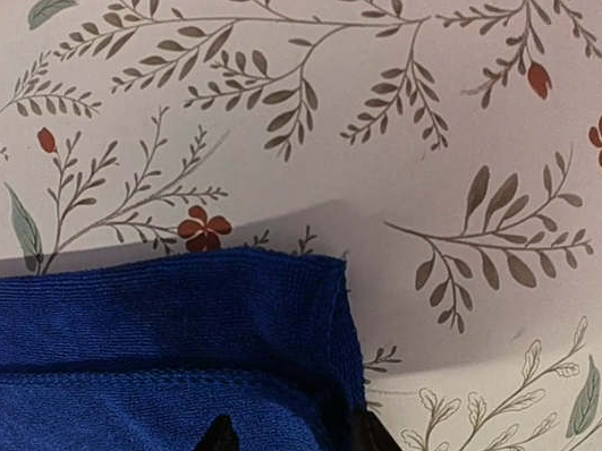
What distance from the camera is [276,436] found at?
105 mm

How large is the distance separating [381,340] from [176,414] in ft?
0.223

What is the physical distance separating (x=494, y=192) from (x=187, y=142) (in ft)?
0.286

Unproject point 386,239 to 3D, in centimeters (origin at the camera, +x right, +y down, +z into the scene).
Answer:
(2.3, 0.4, 10.3)

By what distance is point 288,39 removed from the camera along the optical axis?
0.098 m

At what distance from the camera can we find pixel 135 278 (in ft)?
0.346

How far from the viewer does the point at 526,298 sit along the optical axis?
10.2 centimetres

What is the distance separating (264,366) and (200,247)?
0.039m

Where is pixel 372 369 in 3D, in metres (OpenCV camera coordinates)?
(0.021, 0.043, 0.108)

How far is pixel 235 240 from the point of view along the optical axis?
106mm

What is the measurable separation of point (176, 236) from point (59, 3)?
0.306 ft

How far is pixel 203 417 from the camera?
10.7 centimetres

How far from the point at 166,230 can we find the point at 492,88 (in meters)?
0.102

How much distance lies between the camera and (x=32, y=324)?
11.1cm

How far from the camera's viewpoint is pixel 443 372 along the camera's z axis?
107mm

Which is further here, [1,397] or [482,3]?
[1,397]

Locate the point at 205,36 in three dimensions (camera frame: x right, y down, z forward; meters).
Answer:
(-0.027, -0.054, 0.099)

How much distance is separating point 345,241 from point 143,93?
7.2 cm

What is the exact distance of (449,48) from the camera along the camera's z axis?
9.4cm
